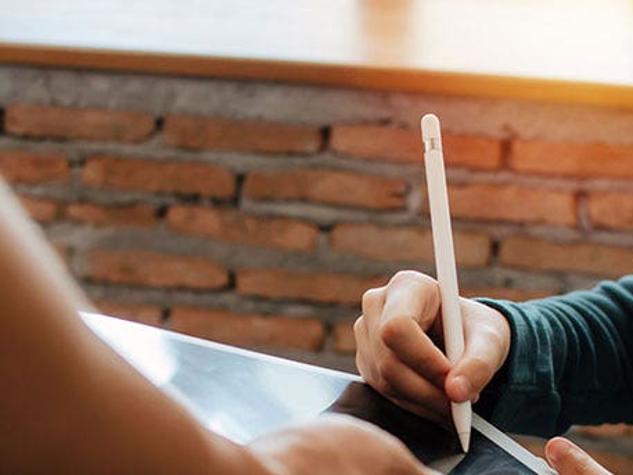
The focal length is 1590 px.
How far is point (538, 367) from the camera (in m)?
0.886
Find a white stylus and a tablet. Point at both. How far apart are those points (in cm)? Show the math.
White stylus: at (445, 263), depth ≈ 81.2 cm
Tablet: at (319, 392), depth ≈ 78.7 cm
Offset across the image ≈ 9.2 cm
Depth offset = 81.2 - 78.7 = 2.5 cm
Total distance = √(offset across the image² + depth offset²) = √(9.2² + 2.5²) = 9.5 cm
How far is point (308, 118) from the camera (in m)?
1.193
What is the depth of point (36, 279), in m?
0.538
